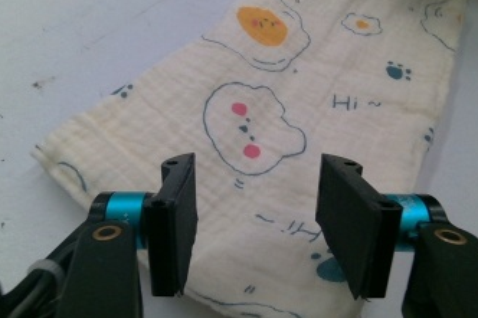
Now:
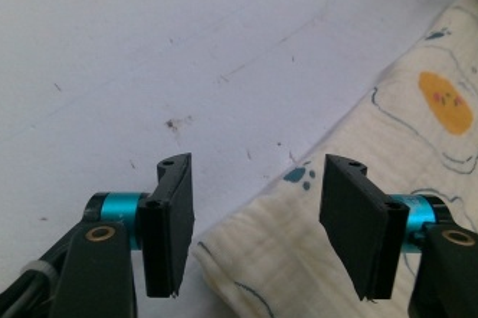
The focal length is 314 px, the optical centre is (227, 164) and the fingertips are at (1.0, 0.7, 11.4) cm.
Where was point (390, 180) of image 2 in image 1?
[199, 81]
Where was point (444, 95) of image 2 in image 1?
[262, 20]
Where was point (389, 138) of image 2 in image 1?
[204, 54]
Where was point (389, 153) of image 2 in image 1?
[200, 64]
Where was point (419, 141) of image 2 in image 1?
[226, 51]
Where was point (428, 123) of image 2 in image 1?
[238, 38]
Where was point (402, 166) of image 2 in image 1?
[210, 71]
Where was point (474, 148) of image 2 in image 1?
[289, 54]
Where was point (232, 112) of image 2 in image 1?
[90, 68]
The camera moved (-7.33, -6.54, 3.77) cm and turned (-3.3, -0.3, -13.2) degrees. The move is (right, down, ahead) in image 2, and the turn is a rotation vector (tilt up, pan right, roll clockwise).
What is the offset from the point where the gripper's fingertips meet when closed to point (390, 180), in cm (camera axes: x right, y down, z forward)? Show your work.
In image 1: (199, 81)
Lens distortion: small
With the camera's turn undone = (199, 81) rotated by (3.3, 0.3, 13.2) degrees = (222, 57)
Disparity in x = 222 - 390 = -168 px
Pixels from centre = 222 - 227 = -5 px
Depth = (focal length × move right - pixels from centre × move ahead) / disparity = (314 × (-7.33) - (-5) × 3.77) / (-168) = (-2301.62 - (-18.85)) / (-168) = -2282.77 / (-168) = 13.6 cm
Right of the camera = (x - centre x) × depth / focal length = (390 - 227) × 13.6 / 314 = 7.1 cm
Down from the camera = (y - centre y) × depth / focal length = (180 - 164) × 13.6 / 314 = 0.7 cm
Offset = (right, down, depth) - fingertips = (7.1, 0.7, 13.6) - (1.0, 0.7, 11.4) = (6.1, 0.0, 2.2) cm
If I closed now, would that point be between the fingertips? no
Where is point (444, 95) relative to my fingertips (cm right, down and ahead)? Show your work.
In image 1: (262, 20)
Lens distortion: small
With the camera's turn undone = (262, 20) rotated by (3.3, 0.3, 13.2) degrees = (300, 10)
Disparity in x = 300 - 444 = -144 px
Pixels from centre = 300 - 227 = 73 px
Depth = (focal length × move right - pixels from centre × move ahead) / disparity = (314 × (-7.33) - 73 × 3.77) / (-144) = (-2301.62 - 275.21) / (-144) = -2576.83 / (-144) = 17.9 cm
Right of the camera = (x - centre x) × depth / focal length = (444 - 227) × 17.9 / 314 = 12.4 cm
Down from the camera = (y - centre y) × depth / focal length = (95 - 164) × 17.9 / 314 = -3.9 cm
Offset = (right, down, depth) - fingertips = (12.4, -3.9, 17.9) - (1.0, 0.7, 11.4) = (11.4, -4.6, 6.5) cm
If I closed now, would that point be between the fingertips? no
